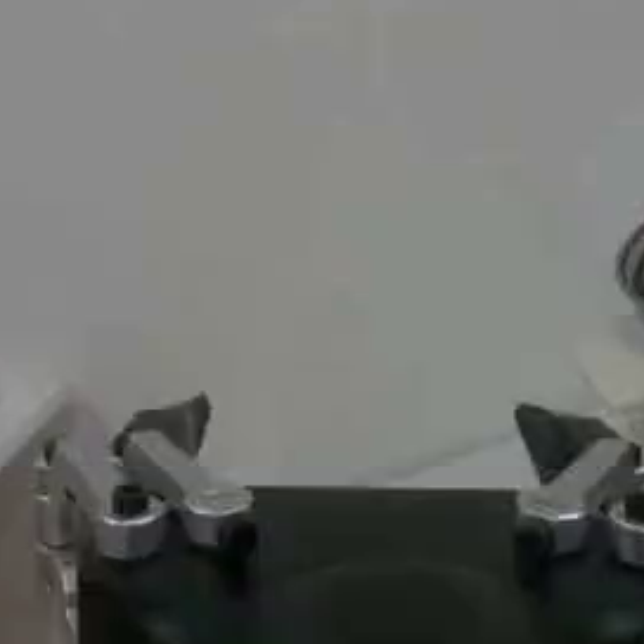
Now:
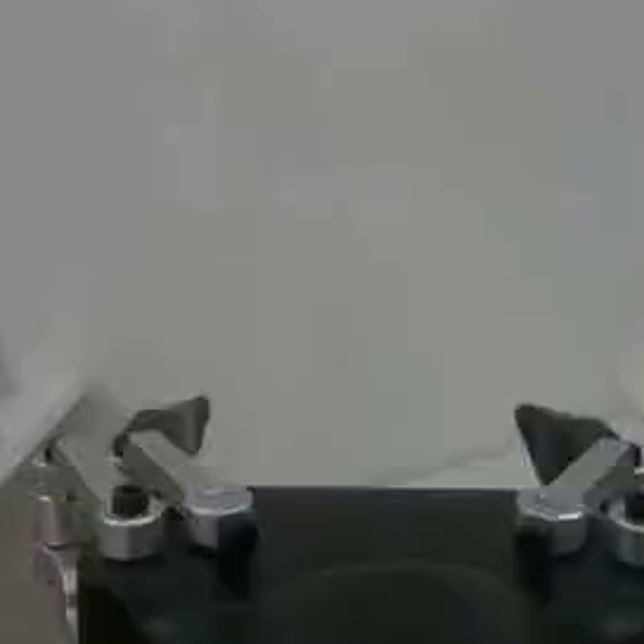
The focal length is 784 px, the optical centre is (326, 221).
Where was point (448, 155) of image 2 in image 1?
[419, 151]
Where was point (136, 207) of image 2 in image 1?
[110, 214]
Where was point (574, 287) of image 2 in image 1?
[549, 279]
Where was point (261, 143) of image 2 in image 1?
[232, 146]
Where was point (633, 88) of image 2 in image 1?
[599, 79]
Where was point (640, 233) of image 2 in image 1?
[612, 223]
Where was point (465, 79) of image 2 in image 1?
[432, 75]
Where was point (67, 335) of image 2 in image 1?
[46, 345]
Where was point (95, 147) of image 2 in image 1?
[68, 156]
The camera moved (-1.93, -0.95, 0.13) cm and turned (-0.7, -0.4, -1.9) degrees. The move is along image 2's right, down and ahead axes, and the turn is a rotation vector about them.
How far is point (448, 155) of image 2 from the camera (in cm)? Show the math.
Match in image 1: (419, 151)
Lens distortion: small
With the camera's turn undone = (419, 151) rotated by (0.7, 0.4, 1.9) degrees = (427, 144)
Disparity in x = 427 - 448 = -21 px
Pixels from centre = 427 - 326 = 101 px
Depth = (focal length * move right - pixels from centre * move ahead) / disparity = (784 * (-1.93) - 101 * 0.13) / (-21) = (-1513.12 - 13.13) / (-21) = -1526.25 / (-21) = 72.7 cm
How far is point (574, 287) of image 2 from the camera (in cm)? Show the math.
Match in image 1: (549, 279)
Lens distortion: small
With the camera's turn undone = (549, 279) rotated by (0.7, 0.4, 1.9) degrees = (553, 277)
Disparity in x = 553 - 574 = -21 px
Pixels from centre = 553 - 326 = 227 px
Depth = (focal length * move right - pixels from centre * move ahead) / disparity = (784 * (-1.93) - 227 * 0.13) / (-21) = (-1513.12 - 29.51) / (-21) = -1542.63 / (-21) = 73.5 cm
